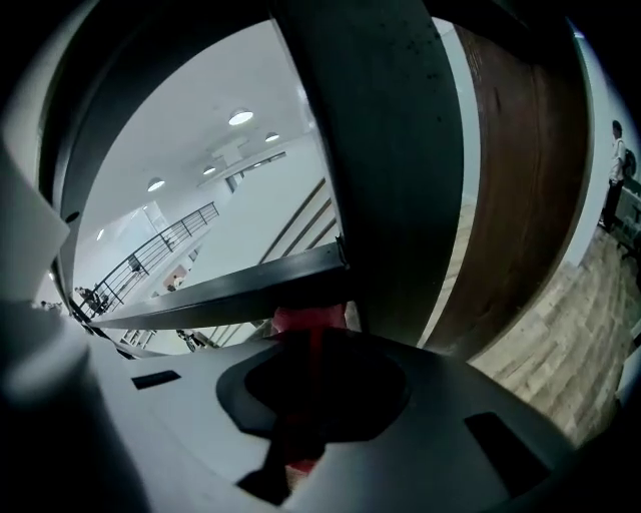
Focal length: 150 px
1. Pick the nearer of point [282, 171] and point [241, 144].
Point [282, 171].
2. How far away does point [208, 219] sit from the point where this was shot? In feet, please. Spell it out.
Twenty-three feet.
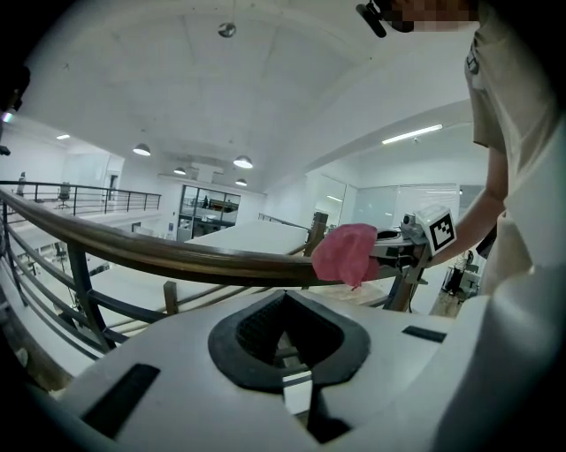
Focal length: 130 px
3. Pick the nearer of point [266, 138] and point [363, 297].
Point [363, 297].
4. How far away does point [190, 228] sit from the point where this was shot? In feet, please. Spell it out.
Twenty-four feet.
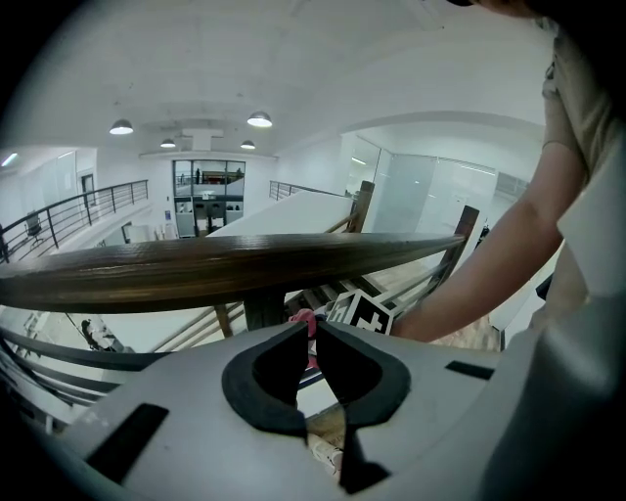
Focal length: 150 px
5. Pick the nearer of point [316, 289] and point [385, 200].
Point [316, 289].
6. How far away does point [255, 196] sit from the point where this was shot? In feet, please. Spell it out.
Twenty-four feet.
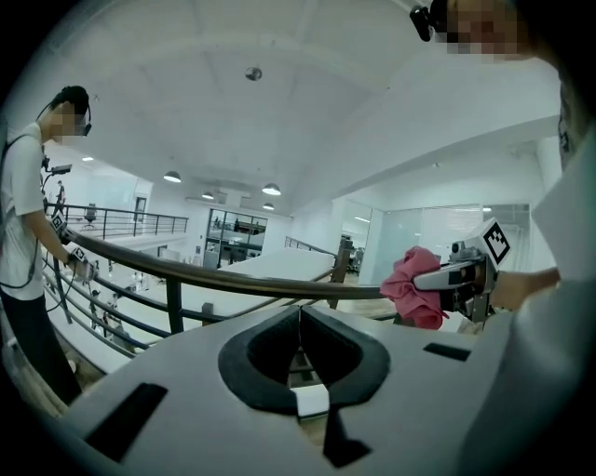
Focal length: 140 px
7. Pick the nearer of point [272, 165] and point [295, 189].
Point [272, 165].
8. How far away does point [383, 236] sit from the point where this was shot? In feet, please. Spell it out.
Thirteen feet.
